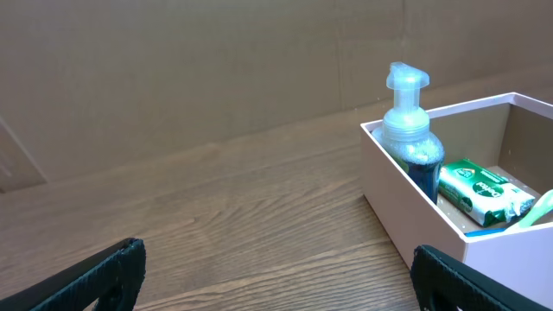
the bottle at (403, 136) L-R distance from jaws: Right 11.9 cm
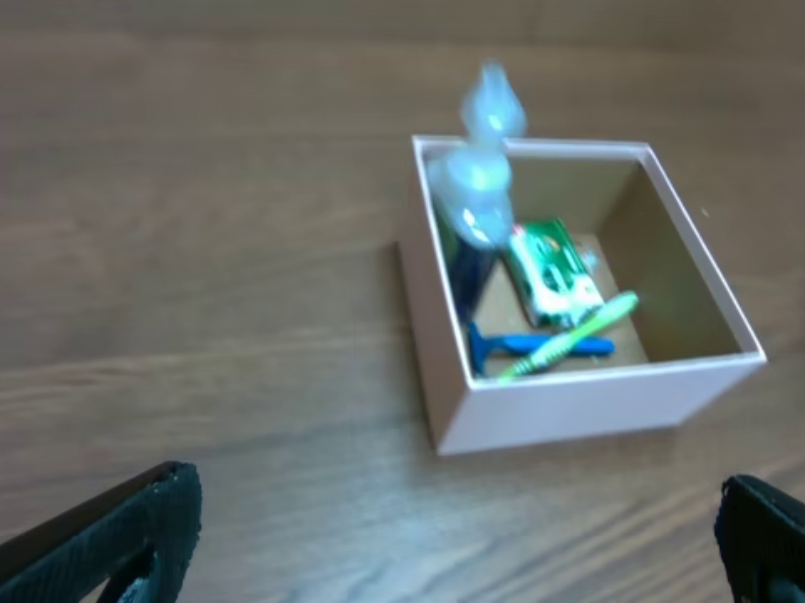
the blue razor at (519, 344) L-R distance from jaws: Right 4.6 cm
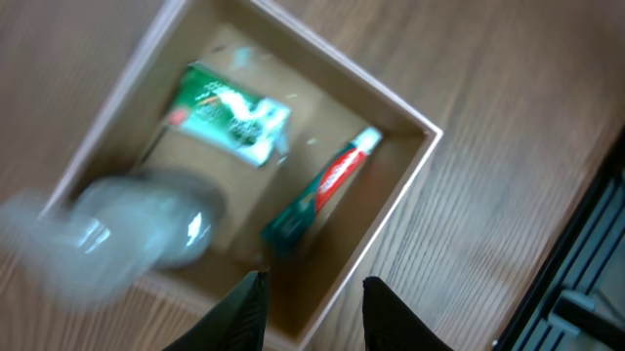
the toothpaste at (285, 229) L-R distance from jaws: Left 2.6 cm
